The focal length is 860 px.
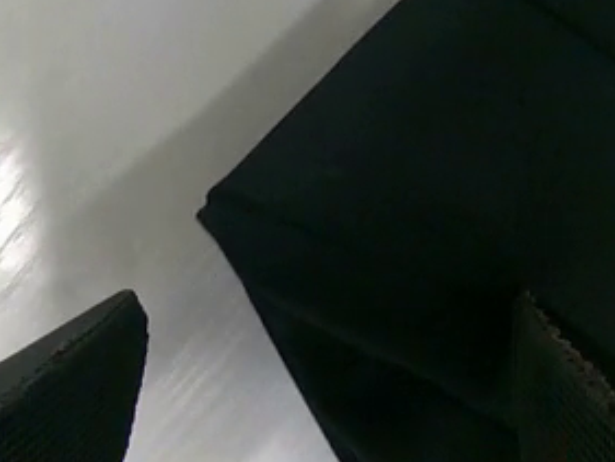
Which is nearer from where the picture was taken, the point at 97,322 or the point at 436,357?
the point at 97,322

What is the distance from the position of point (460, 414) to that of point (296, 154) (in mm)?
59

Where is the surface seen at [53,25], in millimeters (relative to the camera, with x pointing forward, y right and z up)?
(142, -41, 34)

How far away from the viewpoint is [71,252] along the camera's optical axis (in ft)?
0.517

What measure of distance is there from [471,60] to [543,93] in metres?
0.013

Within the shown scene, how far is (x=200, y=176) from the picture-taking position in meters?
0.155

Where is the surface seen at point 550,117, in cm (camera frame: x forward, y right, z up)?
(14.1, 4.1, 1.9)

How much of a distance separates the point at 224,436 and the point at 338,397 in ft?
0.093

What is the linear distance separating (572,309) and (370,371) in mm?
38

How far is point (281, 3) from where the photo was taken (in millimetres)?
145

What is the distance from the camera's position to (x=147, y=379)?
6.67 inches

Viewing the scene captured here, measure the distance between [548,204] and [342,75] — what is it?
42mm

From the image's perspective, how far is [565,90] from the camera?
14.0 centimetres

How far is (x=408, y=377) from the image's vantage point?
0.524 ft

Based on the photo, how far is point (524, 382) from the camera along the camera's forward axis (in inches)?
5.21

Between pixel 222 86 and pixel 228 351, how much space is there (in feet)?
0.171

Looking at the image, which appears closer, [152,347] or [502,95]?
[502,95]

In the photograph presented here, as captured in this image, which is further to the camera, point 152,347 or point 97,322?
point 152,347

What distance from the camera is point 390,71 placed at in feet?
0.465

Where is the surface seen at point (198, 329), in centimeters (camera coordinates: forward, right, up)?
(16.6, -2.1, -1.9)

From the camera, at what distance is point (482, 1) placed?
5.40 inches
